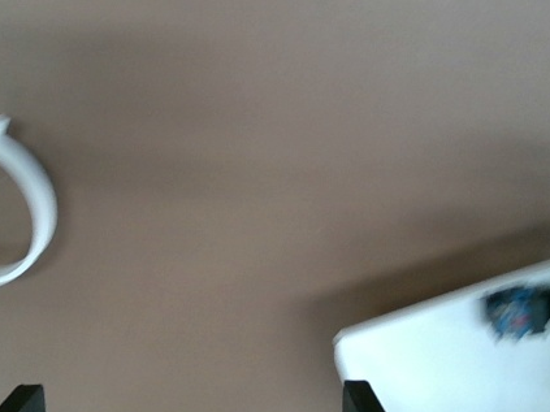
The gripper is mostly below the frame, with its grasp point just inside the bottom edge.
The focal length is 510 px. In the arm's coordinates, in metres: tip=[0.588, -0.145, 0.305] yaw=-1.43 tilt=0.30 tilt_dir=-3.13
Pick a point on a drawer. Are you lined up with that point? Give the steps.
Drawer: pixel (433, 381)
Where the gripper would land: (230, 142)
Offset right in the image ≈ 0.207 m
Offset up in the image ≈ -0.249 m
Image right, in the arm's axes = (cos(yaw), sin(yaw)) = (cos(-1.43), sin(-1.43)) = (0.140, -0.990)
Image up, in the arm's axes = (-sin(yaw), cos(yaw)) = (0.990, 0.140)
Move = offset right × image right + offset up × image up = 0.207 × (0.140, -0.990) + (-0.249) × (0.990, 0.140) = (-0.218, -0.240) m
New position = tip + move = (0.588, -0.145) + (-0.218, -0.240) = (0.370, -0.385) m
Length of the move = √((-0.218)² + (-0.240)²) = 0.324 m
Lined up (within 0.02 m)? 0.324 ≥ 0.02, so no
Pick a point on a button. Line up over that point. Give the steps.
Button: pixel (536, 307)
Where the gripper would land: (230, 142)
Offset right in the image ≈ 0.280 m
Offset up in the image ≈ -0.145 m
Image right, in the arm's axes = (cos(yaw), sin(yaw)) = (cos(-1.43), sin(-1.43)) = (0.140, -0.990)
Image up, in the arm's axes = (-sin(yaw), cos(yaw)) = (0.990, 0.140)
Move = offset right × image right + offset up × image up = 0.280 × (0.140, -0.990) + (-0.145) × (0.990, 0.140) = (-0.104, -0.297) m
New position = tip + move = (0.588, -0.145) + (-0.104, -0.297) = (0.484, -0.442) m
Length of the move = √((-0.104)² + (-0.297)²) = 0.315 m
Lined up before moving (within 0.02 m)? 0.315 ≥ 0.02, so no
